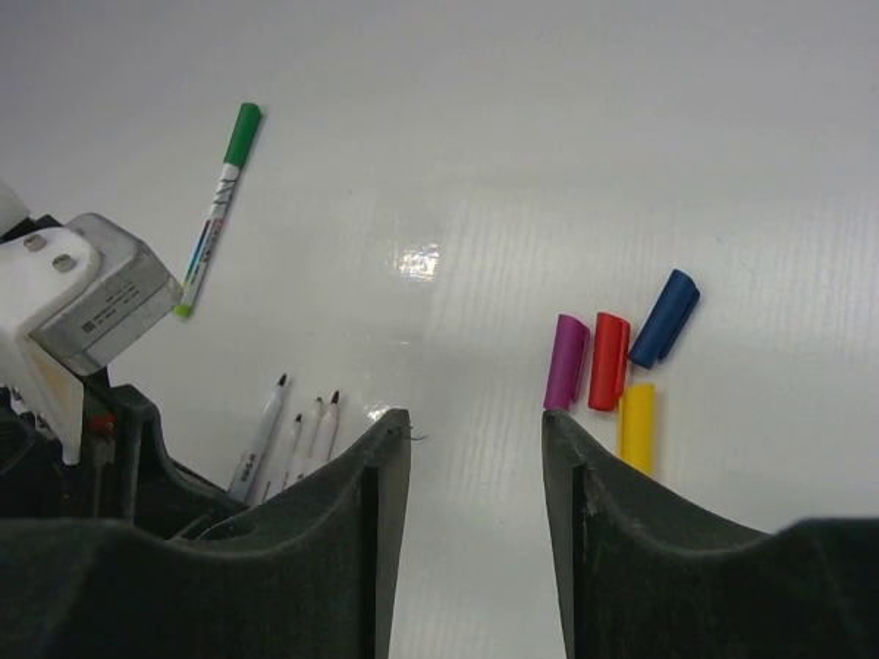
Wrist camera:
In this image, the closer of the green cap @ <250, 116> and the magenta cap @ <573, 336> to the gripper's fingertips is the magenta cap.
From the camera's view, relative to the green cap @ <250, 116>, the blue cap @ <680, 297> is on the right.
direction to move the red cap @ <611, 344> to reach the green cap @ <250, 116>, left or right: left
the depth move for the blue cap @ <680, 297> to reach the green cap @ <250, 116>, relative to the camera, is farther
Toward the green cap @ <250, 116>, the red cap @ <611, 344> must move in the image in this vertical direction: up.
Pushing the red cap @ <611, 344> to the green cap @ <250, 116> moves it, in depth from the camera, farther
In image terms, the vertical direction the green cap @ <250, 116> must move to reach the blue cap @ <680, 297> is down.
